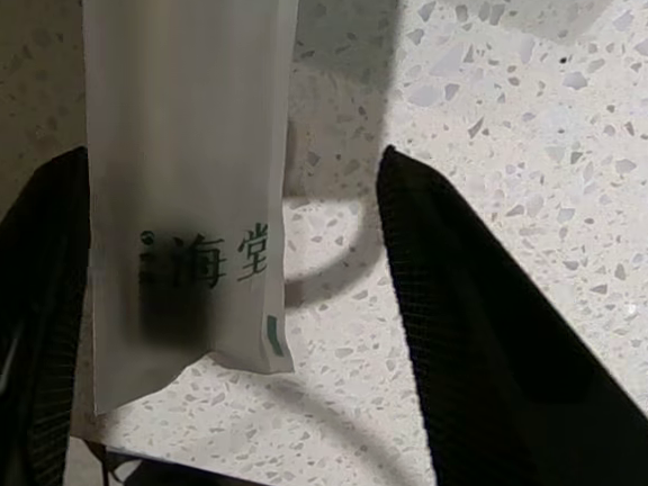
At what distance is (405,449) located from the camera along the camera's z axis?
0.823 feet

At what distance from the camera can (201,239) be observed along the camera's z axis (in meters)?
0.12

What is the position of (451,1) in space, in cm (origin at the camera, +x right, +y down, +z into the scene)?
(2.8, -5.6, 17.5)

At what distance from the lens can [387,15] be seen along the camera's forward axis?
0.568ft

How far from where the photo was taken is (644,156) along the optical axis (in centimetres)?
20.7

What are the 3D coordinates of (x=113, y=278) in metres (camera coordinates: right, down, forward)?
(-0.038, 0.006, 0.127)

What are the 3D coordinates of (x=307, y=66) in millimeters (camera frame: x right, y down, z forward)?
(-5, -42, 176)

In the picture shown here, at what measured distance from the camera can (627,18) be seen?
18.6 cm

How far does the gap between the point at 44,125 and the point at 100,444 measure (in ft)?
0.37

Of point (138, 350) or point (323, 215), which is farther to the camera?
point (323, 215)

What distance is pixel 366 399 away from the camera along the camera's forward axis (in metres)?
0.24

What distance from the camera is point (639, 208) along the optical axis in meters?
0.21

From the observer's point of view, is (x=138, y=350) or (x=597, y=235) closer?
(x=138, y=350)

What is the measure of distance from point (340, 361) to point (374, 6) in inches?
4.16

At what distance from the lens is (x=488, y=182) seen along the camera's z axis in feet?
0.66

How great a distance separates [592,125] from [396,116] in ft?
0.16

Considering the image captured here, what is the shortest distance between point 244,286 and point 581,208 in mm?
115

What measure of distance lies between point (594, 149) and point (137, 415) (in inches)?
5.90

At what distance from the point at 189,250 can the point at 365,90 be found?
0.253ft

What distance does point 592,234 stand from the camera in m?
0.22
